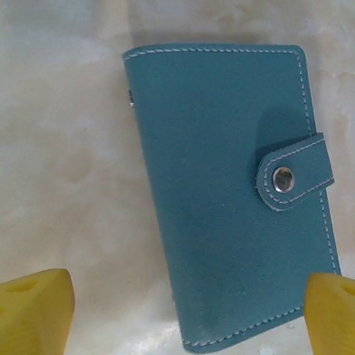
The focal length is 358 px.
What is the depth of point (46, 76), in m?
0.124
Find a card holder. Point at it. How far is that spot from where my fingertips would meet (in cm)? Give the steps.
Where the fingertips would meet: at (189, 289), depth ≈ 9.4 cm
Card holder: at (228, 193), depth ≈ 12.6 cm
Ahead = object depth - fingertip depth = 12.6 - 9.4 = 3.2 cm
Right of the fingertips ≈ 1.4 cm
Down from the fingertips ≈ -2.2 cm
Distance = sqrt(ahead^2 + right^2 + down^2) = sqrt(3.2^2 + 1.4^2 + (-2.2)^2) = 4.1 cm
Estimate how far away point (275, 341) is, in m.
0.152
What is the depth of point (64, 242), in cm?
12.2
